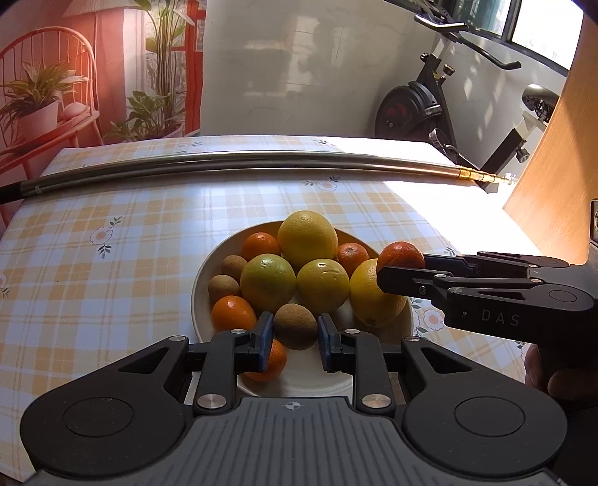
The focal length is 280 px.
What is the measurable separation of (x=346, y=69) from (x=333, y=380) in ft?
5.115

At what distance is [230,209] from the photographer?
0.340 meters

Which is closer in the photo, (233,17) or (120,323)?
(120,323)

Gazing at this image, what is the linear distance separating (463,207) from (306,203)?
30.5 cm

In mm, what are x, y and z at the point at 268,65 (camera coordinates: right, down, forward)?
(-129, -942, 1175)

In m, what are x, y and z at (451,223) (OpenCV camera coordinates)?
(0.255, -0.047, 0.400)

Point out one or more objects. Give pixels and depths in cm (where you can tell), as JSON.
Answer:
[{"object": "checked tabletop", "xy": [112, 224], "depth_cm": 29.1}, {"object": "large yellow citrus", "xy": [374, 295]}, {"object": "long metal pole", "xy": [243, 164], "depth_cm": 39.5}, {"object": "bowl", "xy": [210, 270], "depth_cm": 24.3}, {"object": "brown kiwi", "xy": [295, 325], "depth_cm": 13.7}]

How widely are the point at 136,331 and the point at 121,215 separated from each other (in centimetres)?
16.9

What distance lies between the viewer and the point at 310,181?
412 millimetres

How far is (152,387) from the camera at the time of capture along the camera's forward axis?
0.061m

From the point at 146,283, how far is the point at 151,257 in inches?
1.38

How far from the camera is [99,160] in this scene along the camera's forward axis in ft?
1.273

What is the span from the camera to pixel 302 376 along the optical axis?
0.208 metres

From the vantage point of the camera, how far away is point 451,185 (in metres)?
0.498

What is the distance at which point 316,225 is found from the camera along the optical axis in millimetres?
259

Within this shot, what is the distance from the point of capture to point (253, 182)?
1.276ft

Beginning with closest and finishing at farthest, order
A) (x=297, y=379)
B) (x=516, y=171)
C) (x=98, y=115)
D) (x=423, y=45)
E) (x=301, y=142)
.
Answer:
(x=297, y=379), (x=301, y=142), (x=98, y=115), (x=516, y=171), (x=423, y=45)

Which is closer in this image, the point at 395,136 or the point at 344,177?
the point at 344,177
